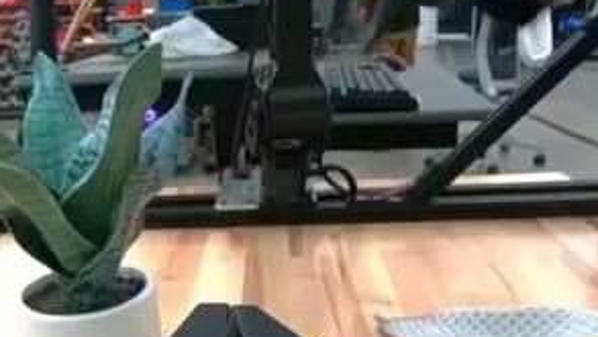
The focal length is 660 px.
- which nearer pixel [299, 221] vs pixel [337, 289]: pixel [337, 289]
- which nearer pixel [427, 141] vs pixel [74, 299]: pixel [74, 299]
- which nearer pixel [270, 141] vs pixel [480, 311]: pixel [480, 311]
